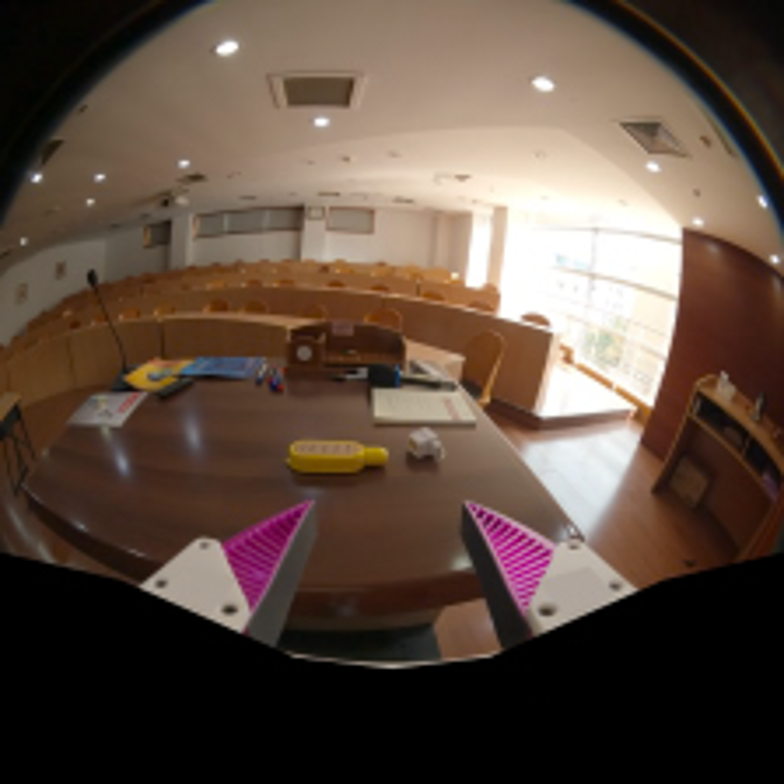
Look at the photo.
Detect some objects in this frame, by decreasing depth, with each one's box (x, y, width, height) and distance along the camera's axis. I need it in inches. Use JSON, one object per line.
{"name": "wooden chair", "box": [364, 304, 38, 28], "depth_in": 119.7}
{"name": "wooden chair", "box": [462, 332, 42, 74], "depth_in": 93.4}
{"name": "wooden desk organizer", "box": [287, 322, 119, 49], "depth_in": 38.6}
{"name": "blue book", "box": [178, 357, 84, 21], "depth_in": 37.3}
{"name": "yellow book", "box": [122, 360, 70, 32], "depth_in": 32.1}
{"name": "open notebook", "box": [371, 388, 105, 36], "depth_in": 31.3}
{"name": "yellow bottle", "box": [287, 441, 101, 31], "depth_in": 20.6}

